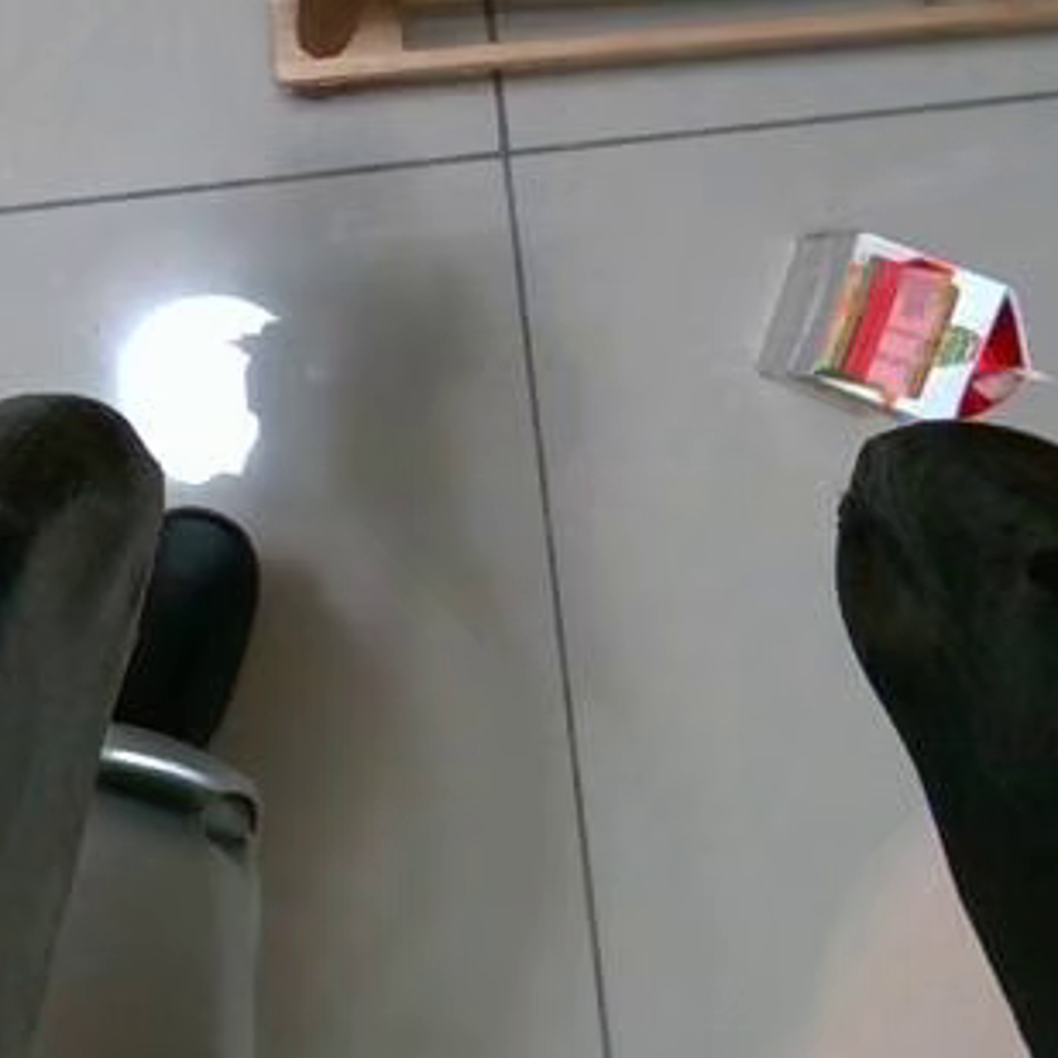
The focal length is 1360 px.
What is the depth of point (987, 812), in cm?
8.2
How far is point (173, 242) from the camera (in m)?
0.65
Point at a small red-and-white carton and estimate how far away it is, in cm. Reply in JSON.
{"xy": [891, 328], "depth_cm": 59.5}
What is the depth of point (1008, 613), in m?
0.08
